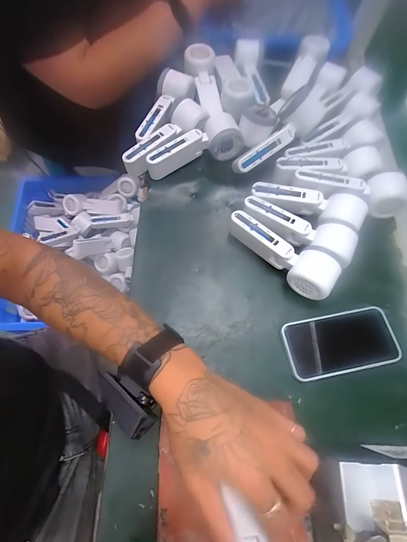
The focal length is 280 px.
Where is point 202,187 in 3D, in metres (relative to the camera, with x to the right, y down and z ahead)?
(-0.001, -0.137, 0.455)

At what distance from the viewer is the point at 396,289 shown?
0.386 meters

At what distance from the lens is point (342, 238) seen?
0.384m

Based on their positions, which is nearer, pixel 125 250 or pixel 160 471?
pixel 160 471

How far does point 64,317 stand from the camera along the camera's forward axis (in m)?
0.291

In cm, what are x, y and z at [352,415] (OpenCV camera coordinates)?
(18.2, 17.6, 33.9)

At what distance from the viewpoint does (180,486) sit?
278 mm

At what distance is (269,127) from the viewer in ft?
1.481

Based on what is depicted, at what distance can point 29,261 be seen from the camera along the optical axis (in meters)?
0.294

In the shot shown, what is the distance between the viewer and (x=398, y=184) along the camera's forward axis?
1.326ft

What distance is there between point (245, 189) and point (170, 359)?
297 mm

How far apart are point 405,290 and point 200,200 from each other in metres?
0.325

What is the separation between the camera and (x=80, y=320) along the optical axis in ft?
0.949

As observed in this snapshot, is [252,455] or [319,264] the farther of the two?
[319,264]

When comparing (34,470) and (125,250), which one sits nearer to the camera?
(34,470)

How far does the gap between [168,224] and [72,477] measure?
0.416 metres

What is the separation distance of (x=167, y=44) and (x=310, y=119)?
0.269 m

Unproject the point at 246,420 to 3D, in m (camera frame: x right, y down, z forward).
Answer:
(0.038, 0.130, 0.242)

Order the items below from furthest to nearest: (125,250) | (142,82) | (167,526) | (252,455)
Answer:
(125,250) → (142,82) → (167,526) → (252,455)

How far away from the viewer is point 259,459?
22.2 cm

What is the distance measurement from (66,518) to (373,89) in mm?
856

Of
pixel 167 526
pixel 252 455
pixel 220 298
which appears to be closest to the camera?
pixel 252 455

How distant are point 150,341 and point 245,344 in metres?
0.145
